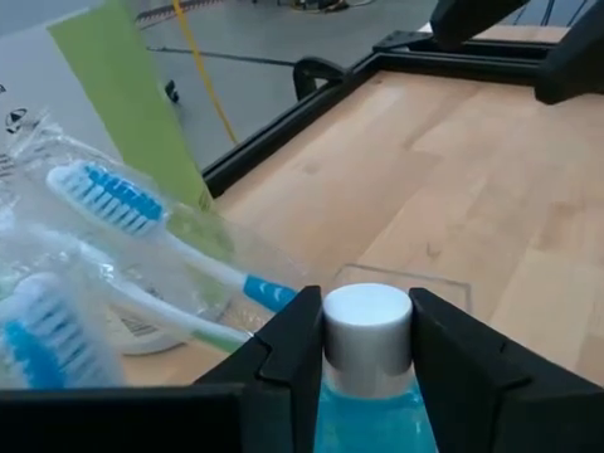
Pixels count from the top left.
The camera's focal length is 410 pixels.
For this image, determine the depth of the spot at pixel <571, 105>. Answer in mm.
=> 368 mm or so.
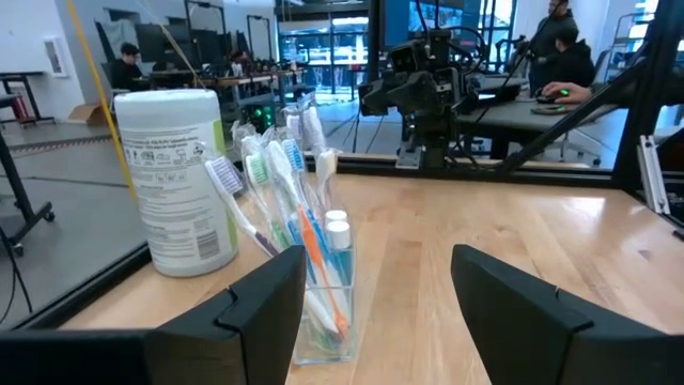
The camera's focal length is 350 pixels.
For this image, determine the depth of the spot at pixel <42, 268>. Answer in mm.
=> 1961 mm or so.
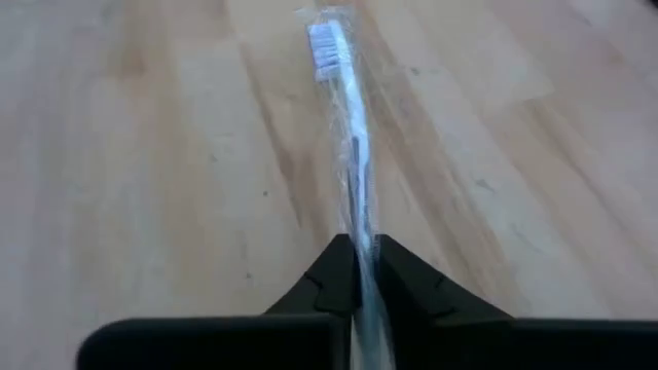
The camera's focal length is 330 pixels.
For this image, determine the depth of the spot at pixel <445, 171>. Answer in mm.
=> 139 mm or so.
